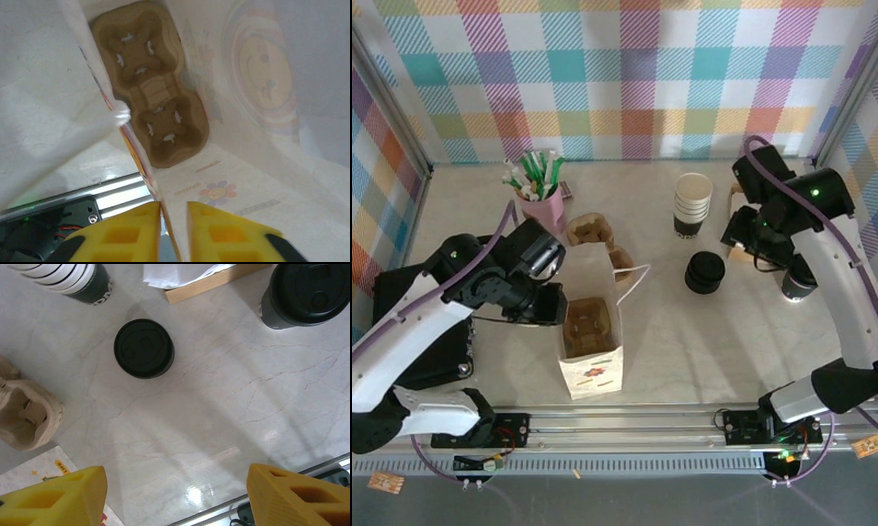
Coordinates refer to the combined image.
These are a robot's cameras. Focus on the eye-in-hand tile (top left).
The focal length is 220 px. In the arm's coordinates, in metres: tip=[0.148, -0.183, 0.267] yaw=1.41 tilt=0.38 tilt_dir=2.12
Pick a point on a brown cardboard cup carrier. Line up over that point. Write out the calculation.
Brown cardboard cup carrier: pixel (150, 87)
Where the gripper would land: (124, 121)
Offset right in the picture ≈ 0.032 m
Offset up in the picture ≈ 0.051 m
Picture right, in the arm's axes = (cos(yaw), sin(yaw)) = (cos(1.41), sin(1.41)) = (0.160, 0.987)
Picture up, in the arm's axes = (-sin(yaw), cos(yaw)) = (-0.987, 0.160)
Move = offset right × picture right + offset up × picture up = 0.032 × (0.160, 0.987) + 0.051 × (-0.987, 0.160) = (-0.045, 0.040) m
New position = tip + move = (0.148, -0.183) + (-0.045, 0.040) = (0.103, -0.143) m
Distance to move = √((-0.045)² + 0.040²) = 0.060 m
Lined up before the move (within 0.02 m)? 0.060 ≥ 0.02, so no
